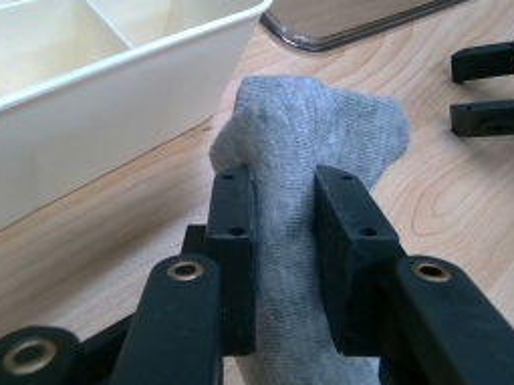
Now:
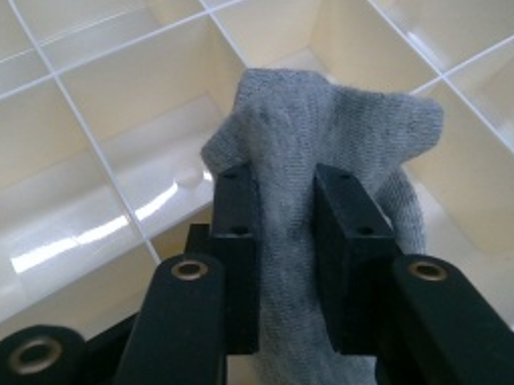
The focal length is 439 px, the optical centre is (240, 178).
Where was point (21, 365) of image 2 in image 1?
on the gripper
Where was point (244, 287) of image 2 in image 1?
on the gripper
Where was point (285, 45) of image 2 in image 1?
out of view
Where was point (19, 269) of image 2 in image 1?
out of view
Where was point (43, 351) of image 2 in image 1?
on the gripper
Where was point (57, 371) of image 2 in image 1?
on the gripper
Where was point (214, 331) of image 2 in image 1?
on the gripper
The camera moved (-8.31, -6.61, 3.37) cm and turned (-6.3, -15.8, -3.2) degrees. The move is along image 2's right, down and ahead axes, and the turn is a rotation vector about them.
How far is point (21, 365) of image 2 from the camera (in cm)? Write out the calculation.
In image 1: it moves with the camera, so can't triangulate
Estimated depth ≈ 5.5 cm
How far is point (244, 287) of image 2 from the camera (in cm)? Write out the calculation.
In image 1: it moves with the camera, so can't triangulate
Estimated depth ≈ 7.7 cm
